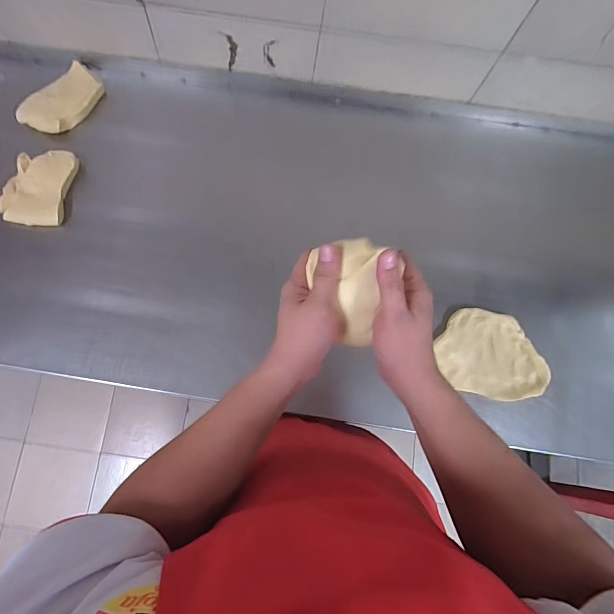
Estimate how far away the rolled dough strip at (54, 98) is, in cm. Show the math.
Endpoints: (30, 128), (97, 76)
True size ≈ 16.0 cm
Apparent size = √((97 − 30)² + (128 − 76)²) = 85 px
Focal length ≈ 360 px
Depth = focal length × true size / apparent size = 360 × 16.0 / 85 = 67.8 cm
